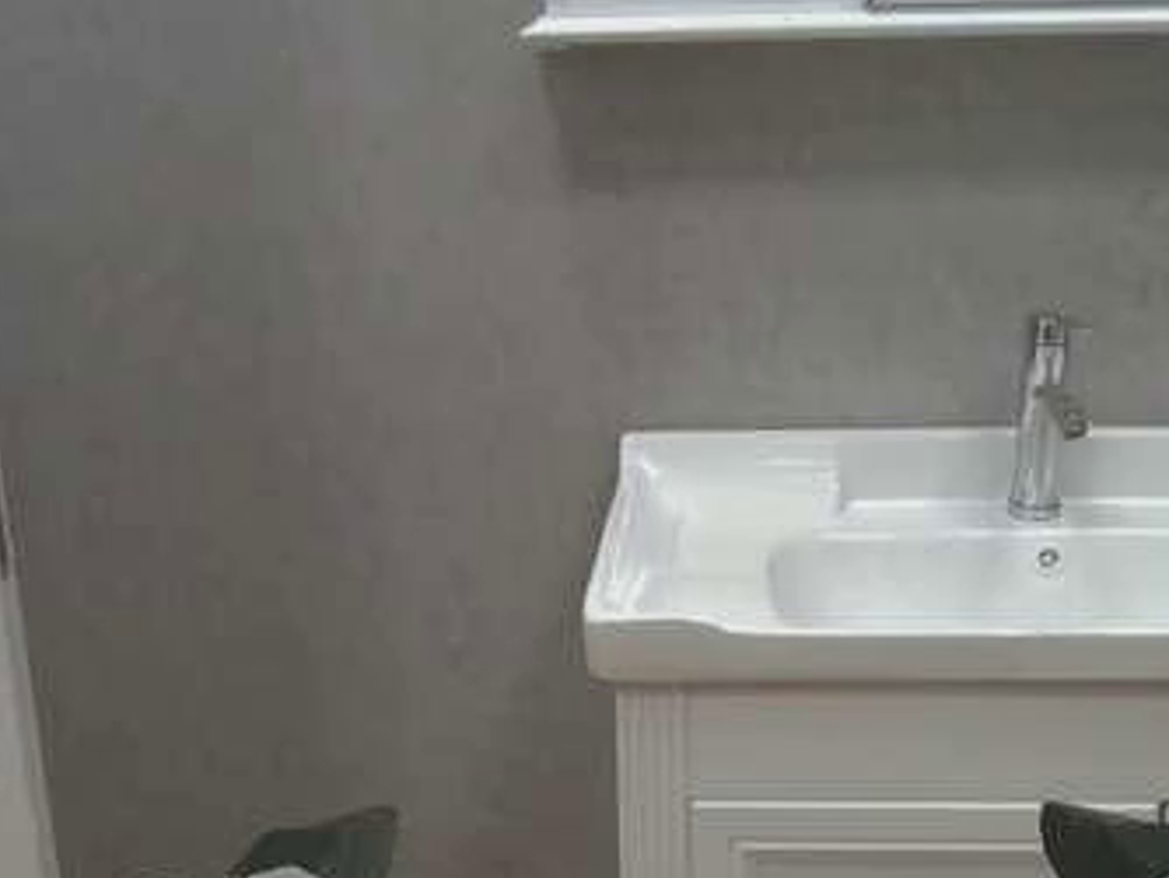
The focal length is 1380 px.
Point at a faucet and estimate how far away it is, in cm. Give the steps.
Pixel: (1051, 418)
Edge pixels: (1043, 517), (1061, 315)
Span in the image = √((1061 - 1043)² + (517 - 315)²) = 203 px
Actual span ≈ 19.3 cm
Distance from the camera = focal length × actual span / span in the image = 1380 × 19.3 / 203 = 131.2 cm
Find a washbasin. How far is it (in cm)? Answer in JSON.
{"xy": [764, 557], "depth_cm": 121.6}
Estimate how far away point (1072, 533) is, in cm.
127.3
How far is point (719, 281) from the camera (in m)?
1.35
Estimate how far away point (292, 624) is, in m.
1.47
